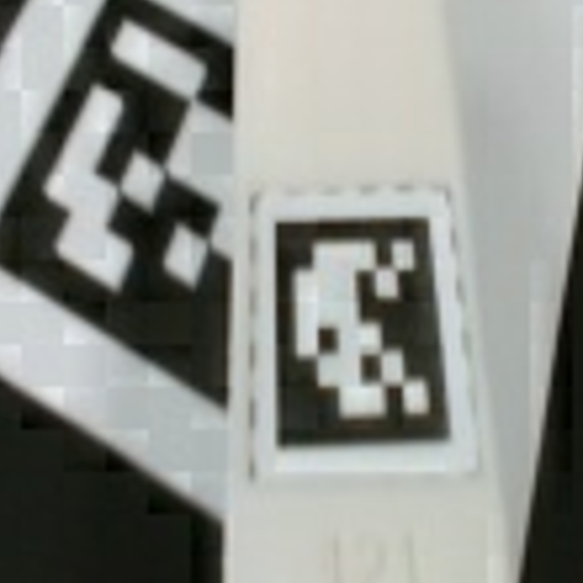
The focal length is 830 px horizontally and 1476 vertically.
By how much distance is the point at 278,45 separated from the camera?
4.47 inches

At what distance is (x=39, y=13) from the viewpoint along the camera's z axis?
0.572ft

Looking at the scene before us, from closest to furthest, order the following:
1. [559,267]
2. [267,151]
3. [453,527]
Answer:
[453,527] < [267,151] < [559,267]

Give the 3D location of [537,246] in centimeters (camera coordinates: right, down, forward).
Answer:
(4.6, -0.5, 15.4)

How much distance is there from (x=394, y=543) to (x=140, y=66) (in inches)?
3.98

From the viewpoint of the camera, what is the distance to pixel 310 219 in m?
0.102

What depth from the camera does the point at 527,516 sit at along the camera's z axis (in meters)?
0.133

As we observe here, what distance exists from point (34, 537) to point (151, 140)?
0.051m

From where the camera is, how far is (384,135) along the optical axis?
4.19 inches

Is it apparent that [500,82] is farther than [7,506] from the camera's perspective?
Yes

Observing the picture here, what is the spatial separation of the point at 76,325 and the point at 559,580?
8.3 centimetres

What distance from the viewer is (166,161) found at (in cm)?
16.0

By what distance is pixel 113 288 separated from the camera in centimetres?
14.8

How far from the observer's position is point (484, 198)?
0.158 m

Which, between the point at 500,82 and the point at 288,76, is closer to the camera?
the point at 288,76

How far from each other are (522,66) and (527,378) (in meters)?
0.047

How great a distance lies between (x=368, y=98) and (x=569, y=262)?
62 millimetres

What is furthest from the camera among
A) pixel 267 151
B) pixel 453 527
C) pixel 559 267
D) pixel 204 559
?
pixel 559 267

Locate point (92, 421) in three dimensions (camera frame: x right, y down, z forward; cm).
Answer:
(-3.2, 1.2, 13.8)

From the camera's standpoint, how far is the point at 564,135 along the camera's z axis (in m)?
0.166

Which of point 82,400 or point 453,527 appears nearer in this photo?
point 453,527

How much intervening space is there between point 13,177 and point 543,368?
98 millimetres

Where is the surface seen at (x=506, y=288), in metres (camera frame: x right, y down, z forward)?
(0.039, 0.000, 0.150)
